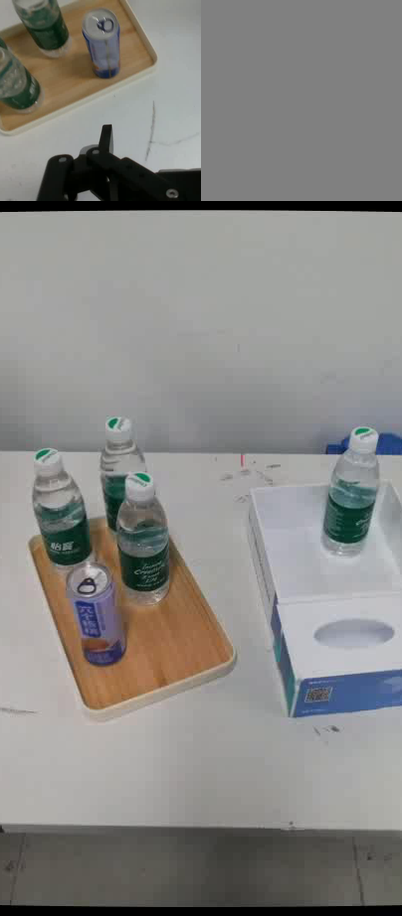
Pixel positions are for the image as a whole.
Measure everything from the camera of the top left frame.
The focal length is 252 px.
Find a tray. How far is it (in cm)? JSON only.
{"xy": [134, 66], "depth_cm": 48.5}
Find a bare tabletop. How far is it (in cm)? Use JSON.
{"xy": [180, 84], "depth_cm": 47.5}
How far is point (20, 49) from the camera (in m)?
0.489
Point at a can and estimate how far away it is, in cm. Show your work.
Position in the image: (102, 42)
Edge pixels: (86, 43), (119, 43)
Size in pixels = 119 - 86 = 33 px
Actual size ≈ 5.0 cm
Distance = focal length * actual size / size in pixels = 252 * 5.0 / 33 = 38.2 cm
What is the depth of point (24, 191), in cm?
40.8
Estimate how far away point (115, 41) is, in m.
0.366
